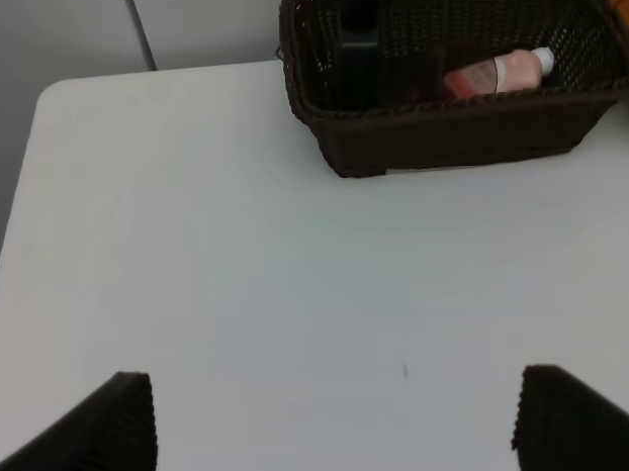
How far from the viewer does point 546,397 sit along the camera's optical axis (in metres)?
0.11

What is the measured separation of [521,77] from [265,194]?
26.0 cm

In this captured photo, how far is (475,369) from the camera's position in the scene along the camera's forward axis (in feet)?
1.56

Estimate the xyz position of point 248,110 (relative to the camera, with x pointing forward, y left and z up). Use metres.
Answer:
(0.638, 0.069, 0.130)

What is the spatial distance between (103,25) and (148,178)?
0.23m

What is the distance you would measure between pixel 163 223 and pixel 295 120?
171mm

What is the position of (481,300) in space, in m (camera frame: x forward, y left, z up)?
(0.506, -0.137, -0.053)

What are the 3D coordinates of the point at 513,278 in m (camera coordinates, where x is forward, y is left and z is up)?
(0.515, -0.165, -0.036)

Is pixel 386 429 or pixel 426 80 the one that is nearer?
pixel 386 429

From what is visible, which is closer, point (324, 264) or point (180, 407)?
point (180, 407)

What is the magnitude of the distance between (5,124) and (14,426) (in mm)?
443

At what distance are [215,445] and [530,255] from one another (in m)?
0.30

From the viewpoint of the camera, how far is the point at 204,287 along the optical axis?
1.731ft

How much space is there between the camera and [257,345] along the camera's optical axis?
496 millimetres

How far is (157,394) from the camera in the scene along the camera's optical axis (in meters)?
0.48

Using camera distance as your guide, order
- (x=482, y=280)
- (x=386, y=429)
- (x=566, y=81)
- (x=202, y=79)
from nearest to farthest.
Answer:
(x=386, y=429) < (x=482, y=280) < (x=566, y=81) < (x=202, y=79)

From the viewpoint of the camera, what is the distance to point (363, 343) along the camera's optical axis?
0.49 metres

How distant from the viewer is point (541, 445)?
107 millimetres

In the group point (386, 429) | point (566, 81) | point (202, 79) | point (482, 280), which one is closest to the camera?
point (386, 429)

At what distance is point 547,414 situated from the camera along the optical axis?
10.5 cm

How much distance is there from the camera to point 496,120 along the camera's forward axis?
51.5cm

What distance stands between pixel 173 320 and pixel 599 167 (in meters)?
0.41

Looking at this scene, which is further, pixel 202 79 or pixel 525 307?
pixel 202 79
